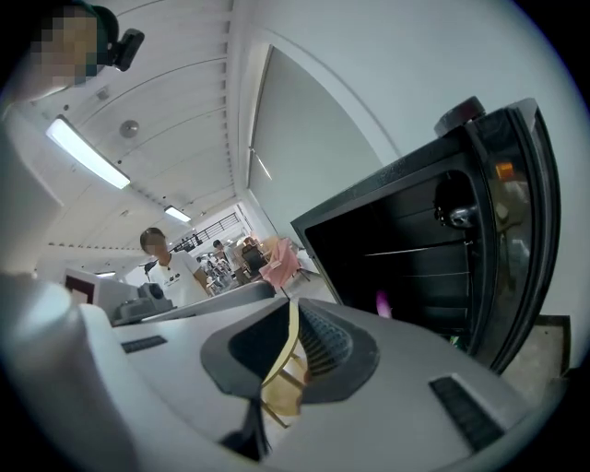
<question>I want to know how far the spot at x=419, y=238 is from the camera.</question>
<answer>approx. 38.0 cm</answer>
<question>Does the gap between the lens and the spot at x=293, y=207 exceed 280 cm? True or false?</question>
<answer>false</answer>
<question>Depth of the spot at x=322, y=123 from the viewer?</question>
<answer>approx. 88.7 cm</answer>
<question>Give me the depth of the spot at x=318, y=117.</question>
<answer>approx. 87.9 cm</answer>
